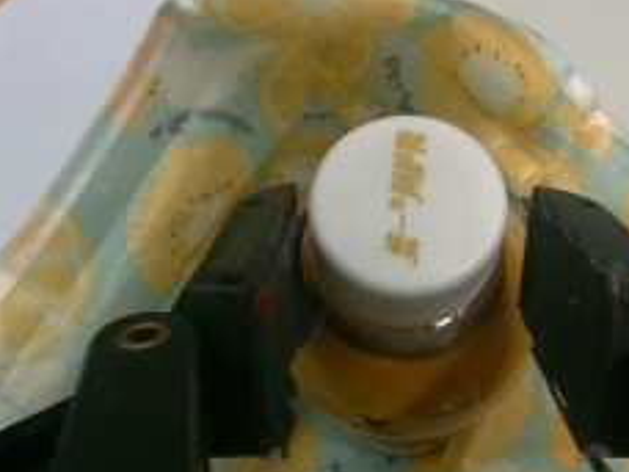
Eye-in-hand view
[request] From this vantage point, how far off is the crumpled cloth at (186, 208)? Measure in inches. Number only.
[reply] 6.6
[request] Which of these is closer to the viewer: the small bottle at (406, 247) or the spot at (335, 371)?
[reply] small bottle at (406, 247)
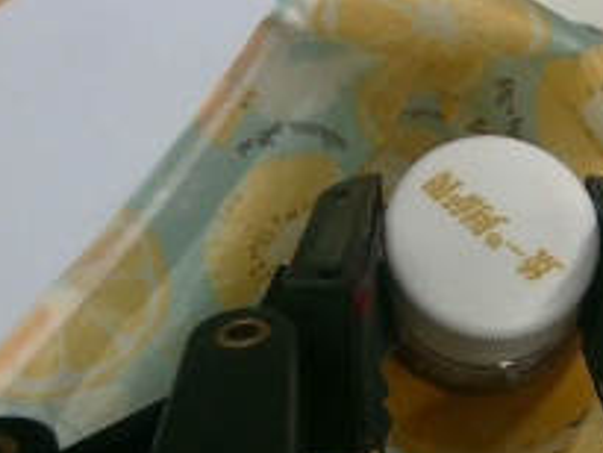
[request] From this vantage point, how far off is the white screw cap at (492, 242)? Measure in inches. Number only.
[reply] 3.6
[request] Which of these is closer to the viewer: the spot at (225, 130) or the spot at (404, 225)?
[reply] spot at (404, 225)
